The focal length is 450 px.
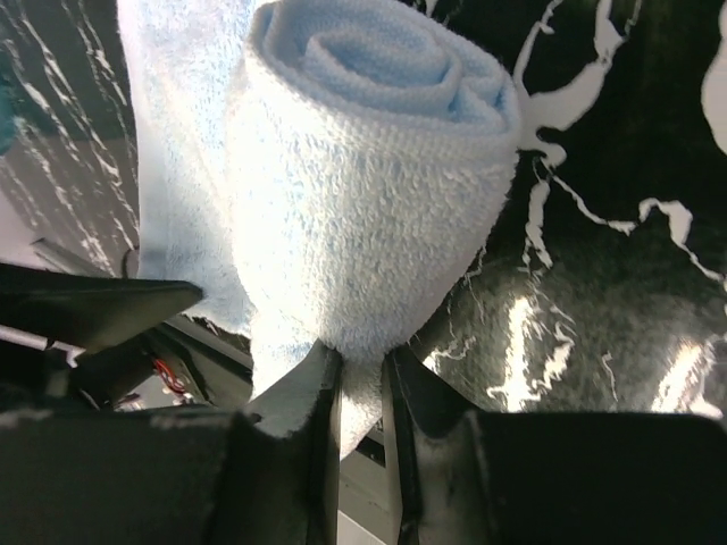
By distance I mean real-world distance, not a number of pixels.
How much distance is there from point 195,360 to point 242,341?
12.3 cm

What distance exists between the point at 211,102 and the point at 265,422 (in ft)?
0.394

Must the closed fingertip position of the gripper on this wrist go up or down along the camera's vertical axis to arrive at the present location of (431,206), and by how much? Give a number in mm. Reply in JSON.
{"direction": "up", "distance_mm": 35}

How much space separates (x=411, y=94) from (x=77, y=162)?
0.326 m

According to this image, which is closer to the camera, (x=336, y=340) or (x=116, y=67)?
(x=336, y=340)

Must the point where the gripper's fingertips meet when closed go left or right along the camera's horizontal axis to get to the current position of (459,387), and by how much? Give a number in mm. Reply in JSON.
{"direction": "right", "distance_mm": 40}

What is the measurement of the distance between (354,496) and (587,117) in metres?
0.321

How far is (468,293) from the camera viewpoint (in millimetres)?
153

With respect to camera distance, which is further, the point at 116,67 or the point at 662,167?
the point at 116,67

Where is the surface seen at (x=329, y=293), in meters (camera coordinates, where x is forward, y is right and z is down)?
(0.112, -0.010, 0.004)

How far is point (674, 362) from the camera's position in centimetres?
11.9

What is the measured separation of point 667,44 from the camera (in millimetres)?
84

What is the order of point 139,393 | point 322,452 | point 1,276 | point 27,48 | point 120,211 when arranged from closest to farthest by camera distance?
point 322,452 < point 1,276 < point 27,48 < point 120,211 < point 139,393

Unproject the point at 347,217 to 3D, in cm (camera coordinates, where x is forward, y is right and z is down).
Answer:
(9.8, -0.5, -1.3)

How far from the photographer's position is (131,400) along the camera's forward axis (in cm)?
47.4

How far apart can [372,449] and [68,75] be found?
0.952 ft

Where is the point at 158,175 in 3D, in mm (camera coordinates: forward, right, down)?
(184, -87, -42)

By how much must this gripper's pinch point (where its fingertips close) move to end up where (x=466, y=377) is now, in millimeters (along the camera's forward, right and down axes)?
(31, 41, 21)

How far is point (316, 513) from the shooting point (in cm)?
6.8

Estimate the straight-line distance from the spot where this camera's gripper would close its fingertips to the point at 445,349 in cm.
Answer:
4.4

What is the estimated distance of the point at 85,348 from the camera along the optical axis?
9.01 inches

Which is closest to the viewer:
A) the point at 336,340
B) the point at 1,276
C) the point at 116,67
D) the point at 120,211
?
the point at 336,340

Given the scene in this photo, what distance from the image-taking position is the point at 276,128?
9.5cm

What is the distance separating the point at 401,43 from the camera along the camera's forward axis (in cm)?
9.9

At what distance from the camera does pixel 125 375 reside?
17.47 inches

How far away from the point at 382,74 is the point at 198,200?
11.5cm

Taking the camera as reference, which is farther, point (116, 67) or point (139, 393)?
point (139, 393)
